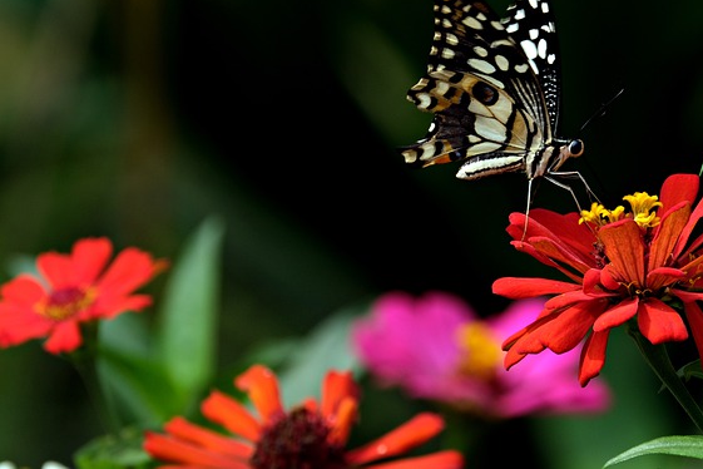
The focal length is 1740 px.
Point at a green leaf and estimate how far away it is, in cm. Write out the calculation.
Location: (192, 312)
Edges: (182, 401), (206, 220)
Apparent span = sqrt((206 - 182)**2 + (401 - 220)**2) = 183 px
Actual span ~ 5.3 cm
Distance from the camera = focal length * actual span / apparent span = 1740 * 5.3 / 183 = 50.4 cm
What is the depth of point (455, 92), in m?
0.416
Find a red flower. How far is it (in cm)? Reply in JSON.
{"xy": [635, 275], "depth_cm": 33.7}
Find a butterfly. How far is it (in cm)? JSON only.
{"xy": [495, 84], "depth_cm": 41.5}
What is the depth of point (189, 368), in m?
0.489
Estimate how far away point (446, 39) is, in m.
0.405
